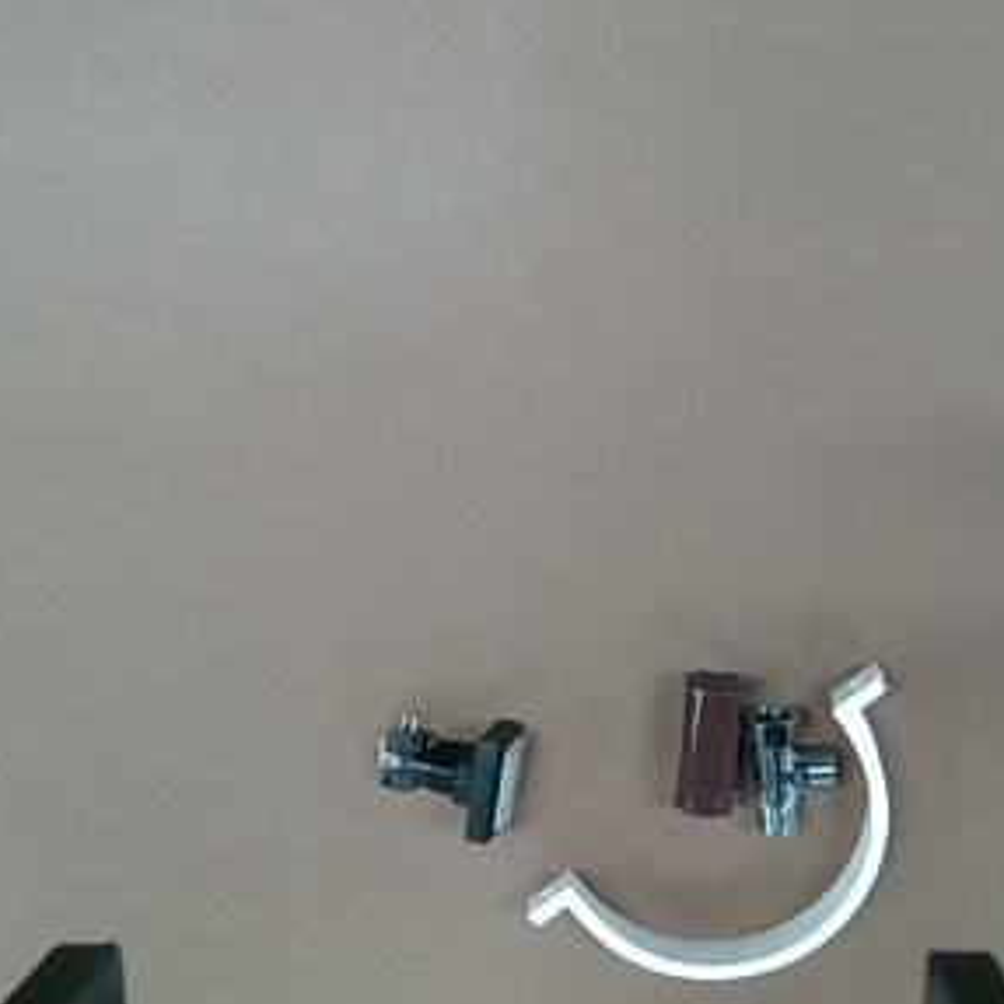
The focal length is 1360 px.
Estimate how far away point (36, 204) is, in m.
0.605
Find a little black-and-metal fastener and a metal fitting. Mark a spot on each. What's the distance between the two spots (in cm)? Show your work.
Little black-and-metal fastener: pixel (456, 771), depth ≈ 62.0 cm
Metal fitting: pixel (778, 774), depth ≈ 61.2 cm
Offset across the image ≈ 14.6 cm
Depth offset = 62.0 − 61.2 = 0.8 cm
Straight-line distance = √(offset across the image² + depth offset²) = √(14.6² + 0.8²) = 14.6 cm
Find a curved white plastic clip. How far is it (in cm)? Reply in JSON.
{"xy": [799, 935], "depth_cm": 62.8}
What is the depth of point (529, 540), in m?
0.620
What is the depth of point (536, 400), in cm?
60.8
